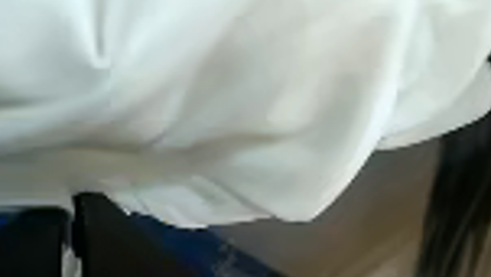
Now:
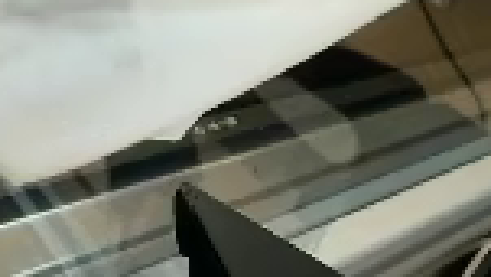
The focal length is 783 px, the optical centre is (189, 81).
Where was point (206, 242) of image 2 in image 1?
on the gripper
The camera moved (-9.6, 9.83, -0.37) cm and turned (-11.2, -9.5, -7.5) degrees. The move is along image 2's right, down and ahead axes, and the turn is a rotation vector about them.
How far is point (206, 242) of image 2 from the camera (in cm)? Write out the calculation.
Match in image 1: it moves with the camera, so can't triangulate
Estimated depth ≈ 13.9 cm
